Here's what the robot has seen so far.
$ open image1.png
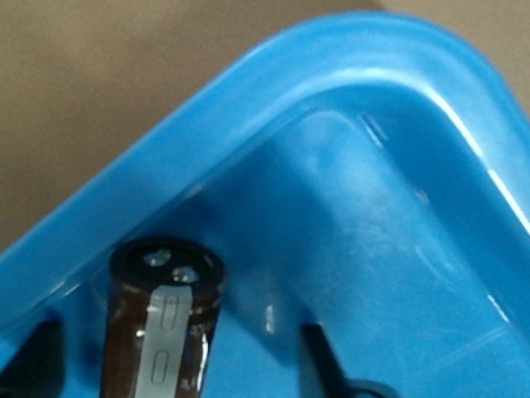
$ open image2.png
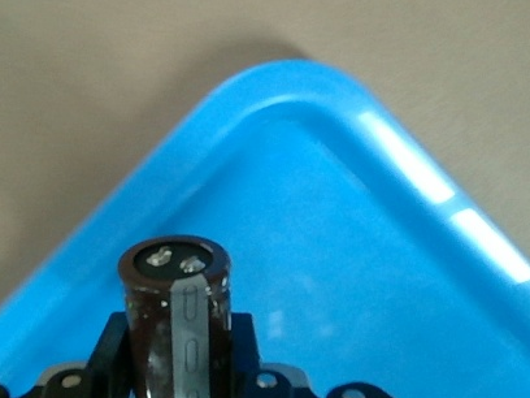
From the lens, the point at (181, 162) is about 16.7 cm away.
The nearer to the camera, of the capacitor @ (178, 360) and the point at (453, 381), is the capacitor @ (178, 360).
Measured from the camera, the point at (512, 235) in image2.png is 21.9 cm away.
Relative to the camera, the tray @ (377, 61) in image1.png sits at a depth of 9.5 cm.
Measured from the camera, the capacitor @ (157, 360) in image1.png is 12.0 cm away.
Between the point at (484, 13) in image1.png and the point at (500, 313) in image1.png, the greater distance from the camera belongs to the point at (500, 313) in image1.png.
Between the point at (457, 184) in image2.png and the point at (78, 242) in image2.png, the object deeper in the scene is the point at (457, 184) in image2.png.
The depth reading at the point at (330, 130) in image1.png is 13.1 cm.
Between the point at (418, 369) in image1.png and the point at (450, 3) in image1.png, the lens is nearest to the point at (450, 3) in image1.png.
